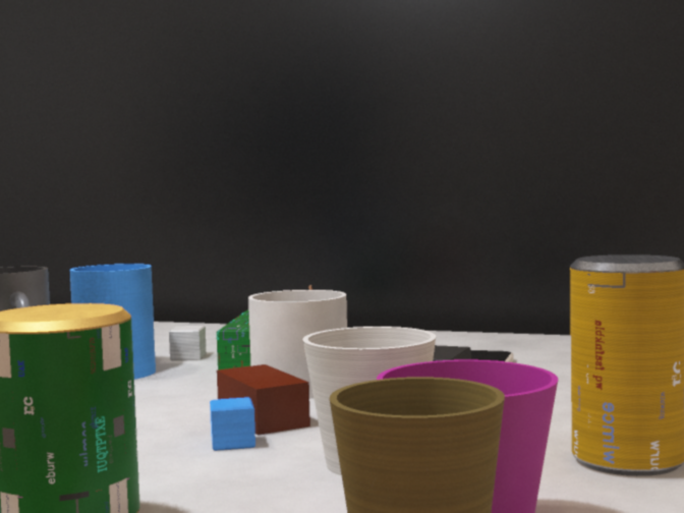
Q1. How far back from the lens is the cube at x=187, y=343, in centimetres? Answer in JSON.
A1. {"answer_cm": 91.8}

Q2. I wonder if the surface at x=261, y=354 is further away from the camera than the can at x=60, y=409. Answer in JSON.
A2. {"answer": true}

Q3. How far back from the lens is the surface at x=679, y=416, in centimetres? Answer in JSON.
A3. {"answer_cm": 53.6}

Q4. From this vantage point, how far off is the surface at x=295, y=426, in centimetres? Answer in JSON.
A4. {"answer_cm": 65.5}

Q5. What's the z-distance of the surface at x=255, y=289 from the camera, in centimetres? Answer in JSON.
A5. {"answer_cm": 120.5}

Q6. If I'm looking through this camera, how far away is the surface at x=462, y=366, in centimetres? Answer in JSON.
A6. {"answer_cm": 49.9}

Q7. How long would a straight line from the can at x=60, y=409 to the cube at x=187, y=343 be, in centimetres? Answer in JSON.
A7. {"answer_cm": 47.4}

